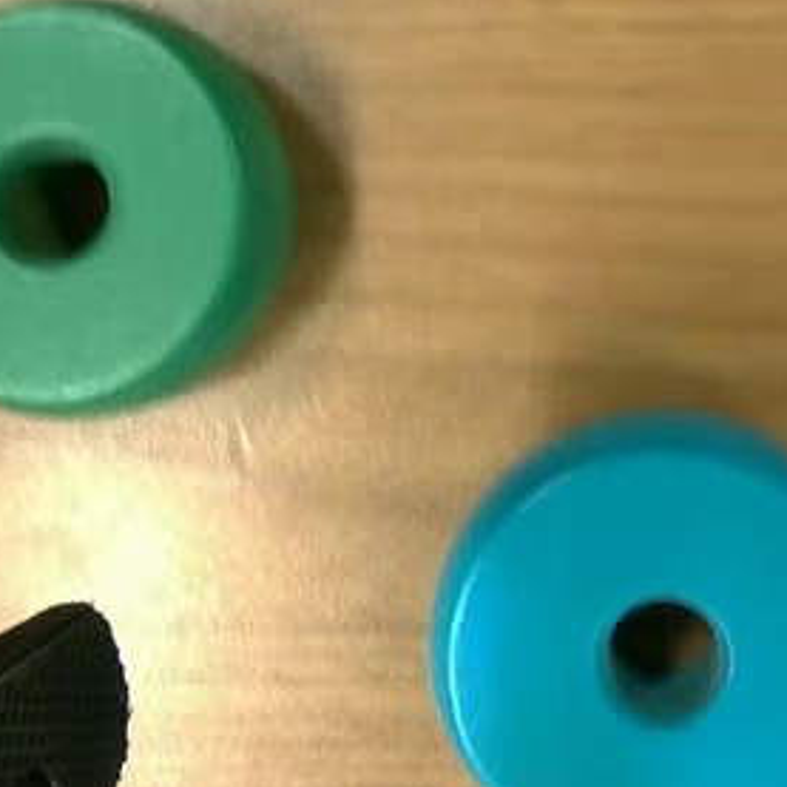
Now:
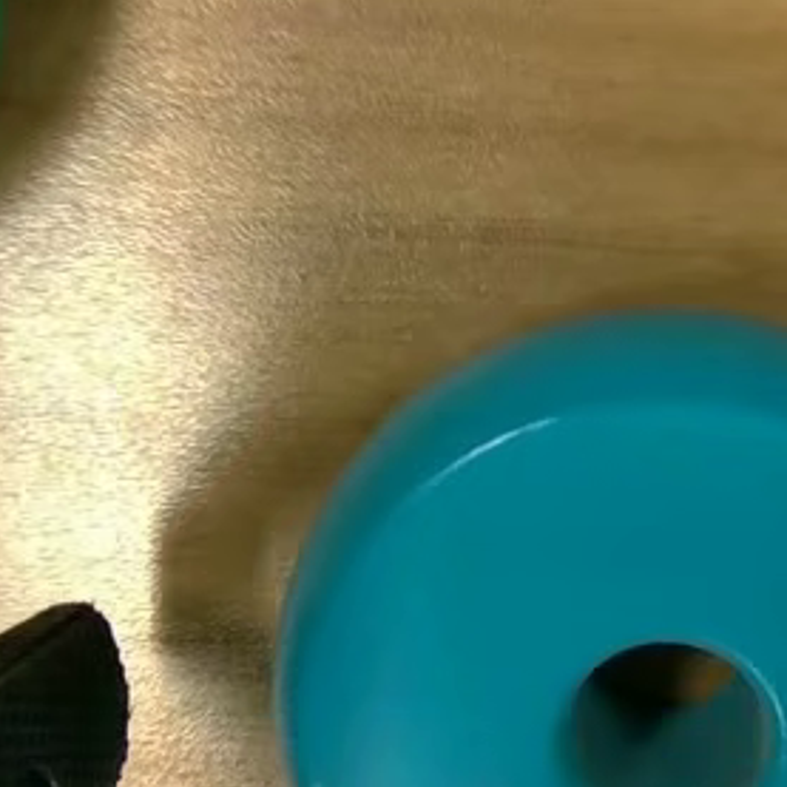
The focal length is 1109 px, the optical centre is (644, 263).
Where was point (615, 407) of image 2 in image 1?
[633, 458]
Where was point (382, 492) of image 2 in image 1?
[502, 509]
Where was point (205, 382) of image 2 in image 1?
[388, 460]
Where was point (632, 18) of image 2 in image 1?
[645, 245]
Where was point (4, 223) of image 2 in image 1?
[276, 363]
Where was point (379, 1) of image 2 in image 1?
[501, 236]
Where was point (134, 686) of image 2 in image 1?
[330, 659]
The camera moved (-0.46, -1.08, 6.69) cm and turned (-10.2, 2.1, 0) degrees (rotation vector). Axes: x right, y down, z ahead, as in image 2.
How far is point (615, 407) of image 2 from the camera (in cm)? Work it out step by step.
In image 1: (633, 458)
Lens distortion: small
With the camera's turn undone = (633, 458) rotated by (10.2, -2.1, 0) degrees = (593, 259)
Disparity in y = 259 - 407 = -148 px
Pixels from centre = 259 - 263 = -4 px
Depth = (focal length · move down - pixels from centre · move ahead) / disparity = (1109 · (-1.08) - (-4) · 6.69) / (-148) = (-1197.72 - (-26.76)) / (-148) = -1170.96 / (-148) = 7.9 cm
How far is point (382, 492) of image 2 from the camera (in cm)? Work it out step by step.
In image 1: (502, 509)
Lens distortion: small
With the camera's turn undone = (502, 509) rotated by (10.2, -2.1, 0) degrees = (464, 308)
Disparity in y = 308 - 492 = -184 px
Pixels from centre = 308 - 263 = 45 px
Depth = (focal length · move down - pixels from centre · move ahead) / disparity = (1109 · (-1.08) - 45 · 6.69) / (-184) = (-1197.72 - 301.05) / (-184) = -1498.77 / (-184) = 8.1 cm
